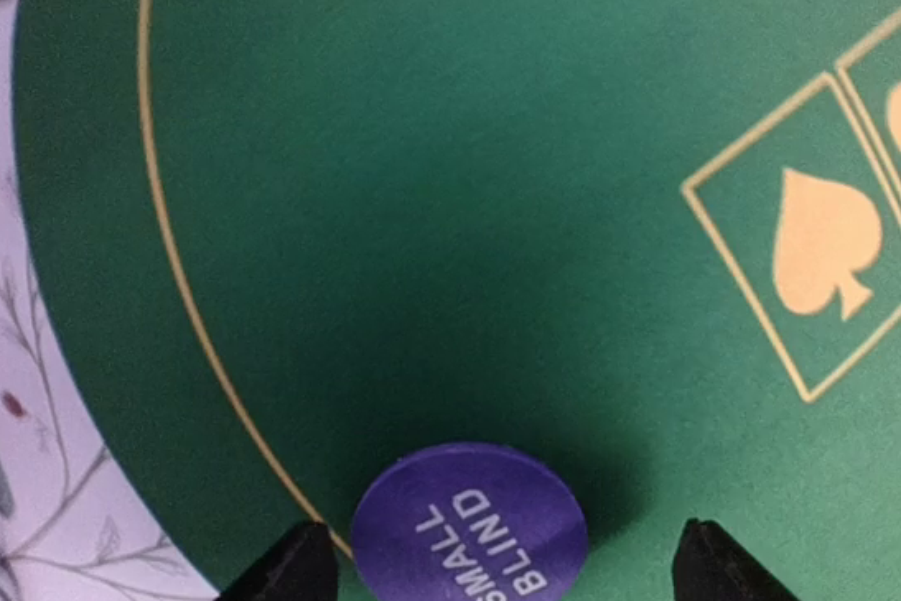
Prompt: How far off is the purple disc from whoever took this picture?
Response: 9.9 centimeters

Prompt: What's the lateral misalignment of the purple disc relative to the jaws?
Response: 0.7 centimeters to the left

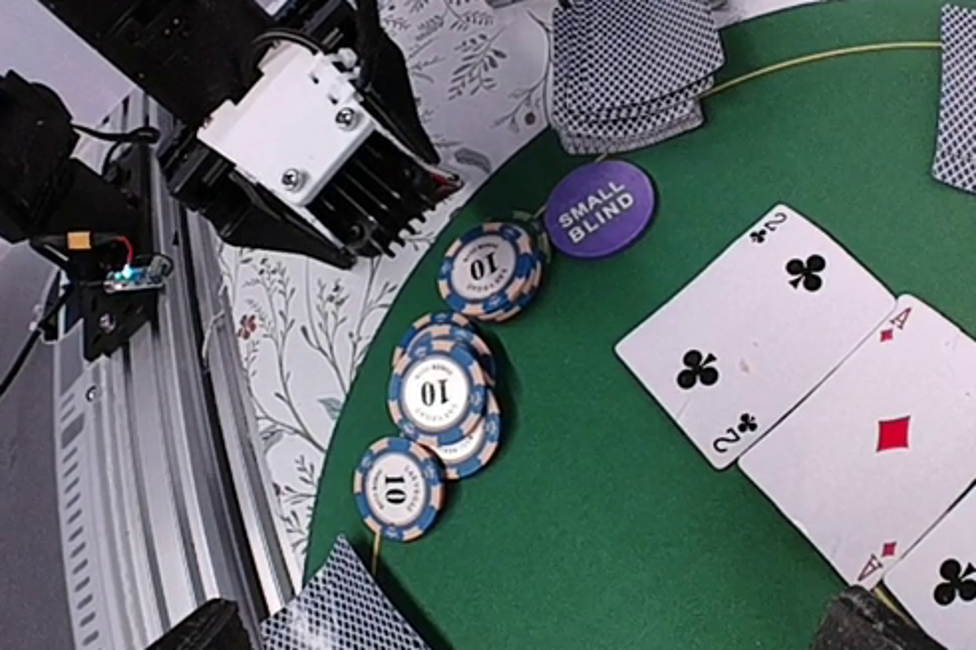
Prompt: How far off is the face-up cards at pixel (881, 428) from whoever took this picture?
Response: 19.1 centimeters

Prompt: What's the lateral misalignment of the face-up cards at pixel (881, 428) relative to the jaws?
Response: 11.1 centimeters to the right

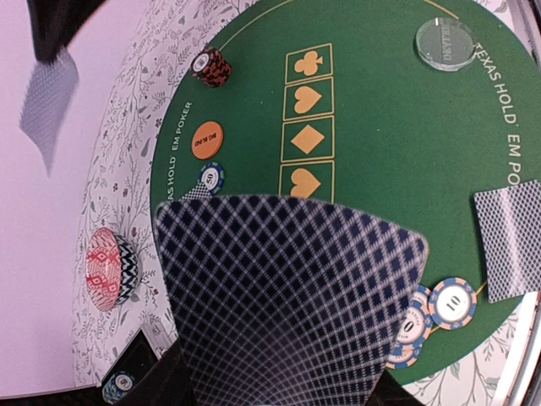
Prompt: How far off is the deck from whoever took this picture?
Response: 6.1 centimeters

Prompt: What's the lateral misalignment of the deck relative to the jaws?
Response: 0.4 centimeters to the right

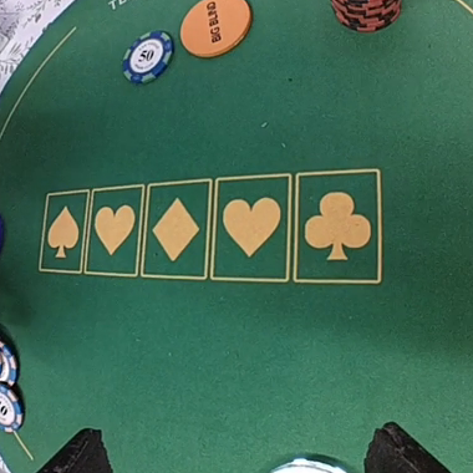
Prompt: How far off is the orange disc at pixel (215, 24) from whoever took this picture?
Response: 24.7 centimeters

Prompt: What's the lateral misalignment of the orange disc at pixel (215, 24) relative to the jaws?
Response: 1.1 centimeters to the left

